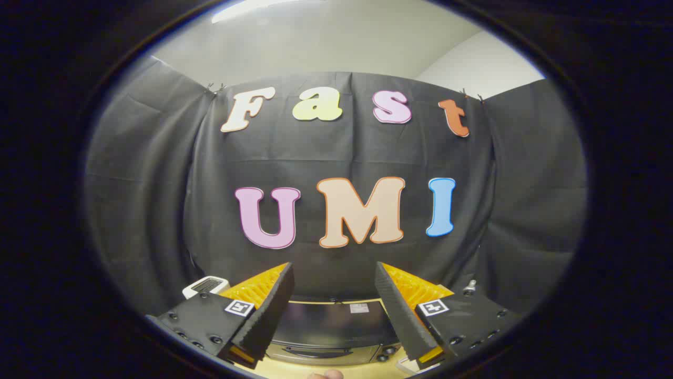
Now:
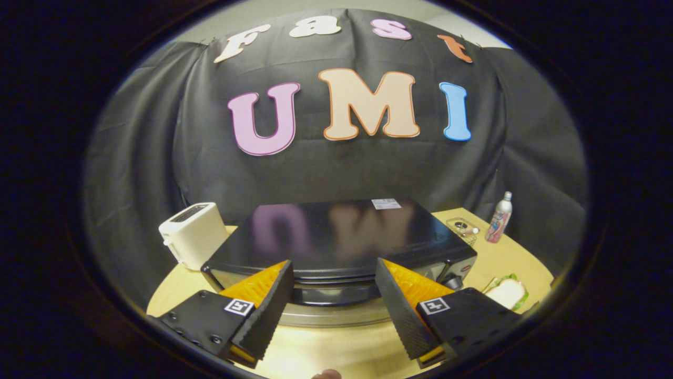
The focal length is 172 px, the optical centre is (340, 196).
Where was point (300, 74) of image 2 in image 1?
[300, 177]
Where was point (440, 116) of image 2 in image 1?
[425, 216]
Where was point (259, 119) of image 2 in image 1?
[264, 215]
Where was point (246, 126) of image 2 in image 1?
[252, 220]
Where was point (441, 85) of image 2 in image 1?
[431, 183]
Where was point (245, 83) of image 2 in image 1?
[251, 173]
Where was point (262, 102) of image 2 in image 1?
[267, 201]
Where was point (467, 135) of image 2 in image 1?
[449, 228]
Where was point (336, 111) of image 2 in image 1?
[331, 224]
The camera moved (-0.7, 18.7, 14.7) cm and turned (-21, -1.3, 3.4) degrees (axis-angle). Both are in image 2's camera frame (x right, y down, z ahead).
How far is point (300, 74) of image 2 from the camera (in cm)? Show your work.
Match in image 1: (300, 177)
Lens distortion: too large to triangulate
Estimated depth ~ 45.0 cm
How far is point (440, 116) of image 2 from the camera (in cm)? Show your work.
Match in image 1: (425, 216)
Lens distortion: too large to triangulate
Estimated depth ~ 52.5 cm
